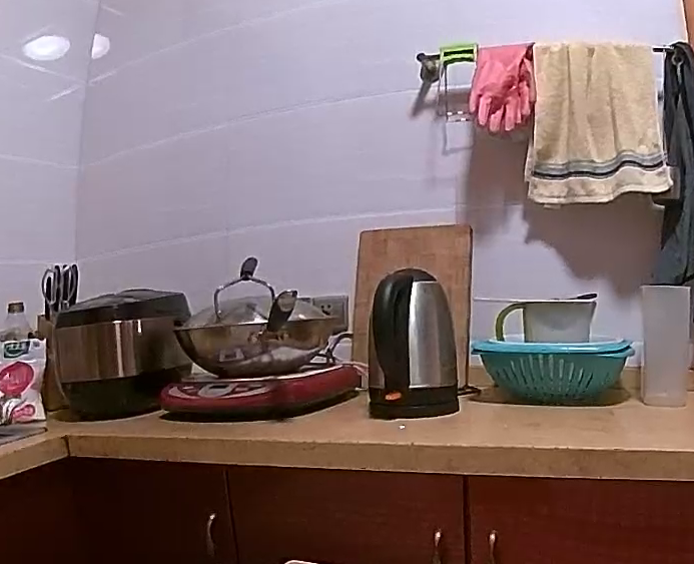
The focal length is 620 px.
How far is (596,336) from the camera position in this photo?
47.24 inches

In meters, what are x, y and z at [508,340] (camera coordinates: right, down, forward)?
(0.292, 0.103, 1.089)

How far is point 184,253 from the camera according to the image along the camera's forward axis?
1604 millimetres

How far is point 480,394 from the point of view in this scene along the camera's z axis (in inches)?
44.75

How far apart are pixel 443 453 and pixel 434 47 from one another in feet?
3.329

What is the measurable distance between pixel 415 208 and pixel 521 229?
240mm

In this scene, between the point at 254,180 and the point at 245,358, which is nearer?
the point at 245,358

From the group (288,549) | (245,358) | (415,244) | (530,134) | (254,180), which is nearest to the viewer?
(288,549)

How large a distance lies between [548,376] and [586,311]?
16.0cm

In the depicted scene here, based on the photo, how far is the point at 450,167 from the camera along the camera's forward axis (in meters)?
1.348

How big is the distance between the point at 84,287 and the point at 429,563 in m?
1.400

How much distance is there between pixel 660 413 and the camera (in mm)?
866

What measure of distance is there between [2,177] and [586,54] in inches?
58.71

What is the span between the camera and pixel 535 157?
3.956ft

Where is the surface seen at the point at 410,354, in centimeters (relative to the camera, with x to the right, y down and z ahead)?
(9.7, 11.1, 93.6)

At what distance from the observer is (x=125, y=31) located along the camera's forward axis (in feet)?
5.848

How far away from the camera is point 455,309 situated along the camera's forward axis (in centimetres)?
127.4

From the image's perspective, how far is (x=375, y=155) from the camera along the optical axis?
4.652 ft

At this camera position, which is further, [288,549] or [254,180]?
[254,180]

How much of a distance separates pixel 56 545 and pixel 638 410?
3.393ft

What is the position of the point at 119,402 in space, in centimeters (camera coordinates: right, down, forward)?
(-44.8, 20.7, 112.8)

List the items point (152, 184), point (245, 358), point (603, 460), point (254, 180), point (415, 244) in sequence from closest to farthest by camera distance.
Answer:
point (603, 460)
point (245, 358)
point (415, 244)
point (254, 180)
point (152, 184)

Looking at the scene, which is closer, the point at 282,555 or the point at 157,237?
the point at 282,555
